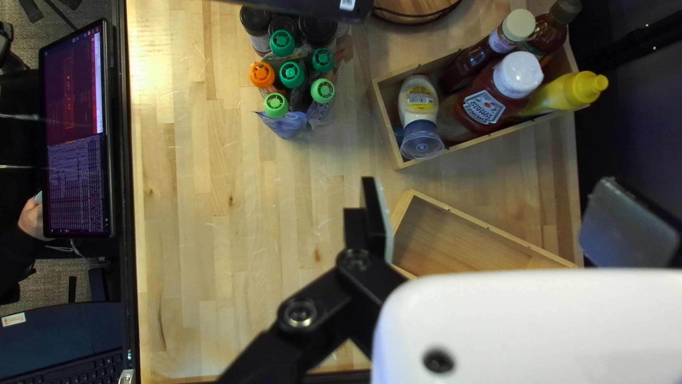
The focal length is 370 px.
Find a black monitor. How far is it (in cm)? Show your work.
Location: (74, 58)
Endpoints: (74, 32), (77, 238)
Size in pixels = sqrt((77 - 74)**2 + (238 - 32)**2) = 206 px
True size ~ 35.7 cm
Depth = focal length * true size / size in pixels = 370 * 35.7 / 206 = 64.1 cm
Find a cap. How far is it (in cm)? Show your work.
Location: (517, 74)
Endpoints: (504, 58), (532, 91)
Size in pixels = sqrt((532 - 504)**2 + (91 - 58)**2) = 43 px
True size ~ 5.1 cm
Depth = focal length * true size / size in pixels = 370 * 5.1 / 43 = 43.9 cm
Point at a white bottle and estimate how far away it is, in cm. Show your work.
Location: (422, 147)
Endpoints: (400, 119), (436, 115)
Size in pixels = sqrt((436 - 400)**2 + (119 - 115)**2) = 36 px
True size ~ 5.3 cm
Depth = focal length * true size / size in pixels = 370 * 5.3 / 36 = 54.5 cm
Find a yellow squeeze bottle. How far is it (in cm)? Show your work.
Location: (569, 92)
Endpoints: (559, 77), (564, 109)
Size in pixels = sqrt((564 - 559)**2 + (109 - 77)**2) = 32 px
True size ~ 4.3 cm
Depth = focal length * true size / size in pixels = 370 * 4.3 / 32 = 49.7 cm
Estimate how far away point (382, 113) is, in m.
0.58
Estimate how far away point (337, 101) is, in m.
0.64
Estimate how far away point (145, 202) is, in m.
0.63
